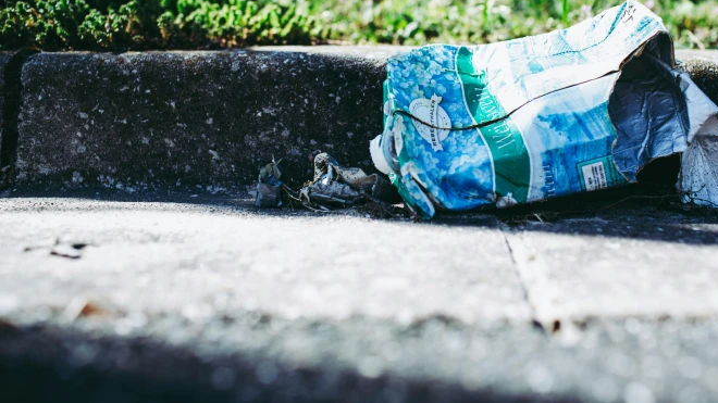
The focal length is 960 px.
Measured in 3D, the distance from the torn plastic wrapper at (x=557, y=117) to the white oval label on bag at (x=431, y=121) is 10 centimetres.
The torn plastic wrapper has a depth from the camera of 75 centimetres.
From the viewpoint of this photo, the white oval label on bag is 76 centimetres away.
The straight-line distance between the surface at (x=562, y=139) and the surface at (x=264, y=76) is 27 centimetres.
The distance from the camera to the surface at (x=562, y=139) comes out to 75 centimetres.
The surface at (x=537, y=314) and the surface at (x=359, y=117) sit about 31 centimetres from each other.
The range from the camera to the surface at (x=537, y=314) is 58 centimetres.
In this image, the depth of the surface at (x=359, y=117) is roughly 84 centimetres.
